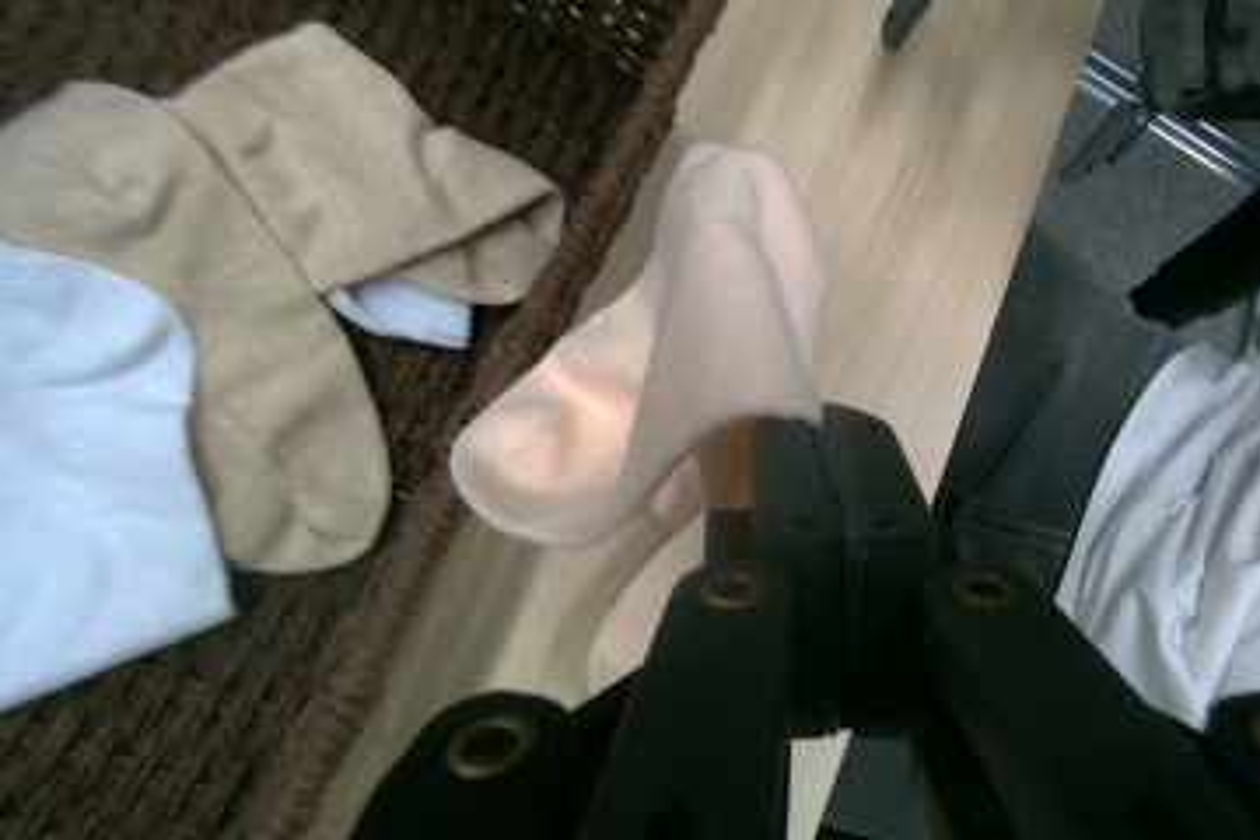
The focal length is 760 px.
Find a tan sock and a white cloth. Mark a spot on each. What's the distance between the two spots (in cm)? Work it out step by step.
Tan sock: pixel (264, 264), depth ≈ 24.6 cm
White cloth: pixel (89, 474), depth ≈ 22.8 cm
Gap across the image ≈ 7.9 cm
Depth gap = 24.6 - 22.8 = 1.8 cm
Straight-line distance = sqrt(gap across the image^2 + depth gap^2) = sqrt(7.9^2 + 1.8^2) = 8.1 cm
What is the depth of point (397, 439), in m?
0.27
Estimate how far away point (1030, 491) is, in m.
0.42
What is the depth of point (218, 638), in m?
0.24
